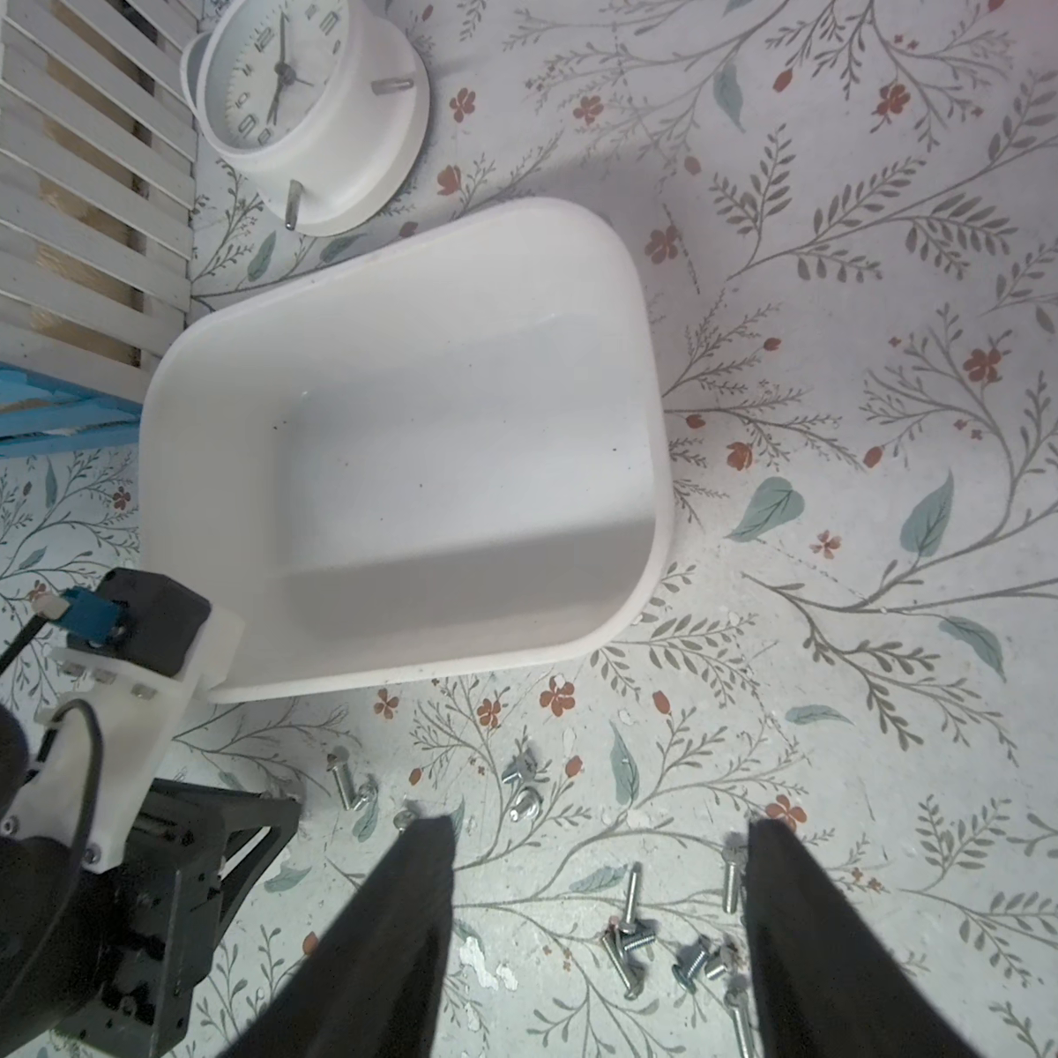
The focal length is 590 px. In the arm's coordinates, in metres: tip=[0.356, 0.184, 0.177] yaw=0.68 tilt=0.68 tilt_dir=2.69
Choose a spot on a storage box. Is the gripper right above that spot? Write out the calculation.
Storage box: at (452, 440)
Spot straight below the gripper: (724, 702)
Offset right in the picture ≈ -0.130 m
Offset up in the picture ≈ 0.114 m
Picture right, in the arm's axes = (cos(yaw), sin(yaw)) = (cos(0.68), sin(0.68)) = (0.778, 0.629)
Picture up, in the arm's axes = (-sin(yaw), cos(yaw)) = (-0.629, 0.778)
Move = offset right * picture right + offset up * picture up = -0.130 * (0.778, 0.629) + 0.114 * (-0.629, 0.778) = (-0.173, 0.007) m
Target = tip + move = (0.356, 0.184) + (-0.173, 0.007) = (0.183, 0.191) m
Distance to move = sqrt((-0.173)^2 + 0.007^2) = 0.173 m
Lined up (within 0.02 m)? 0.173 >= 0.02, so no
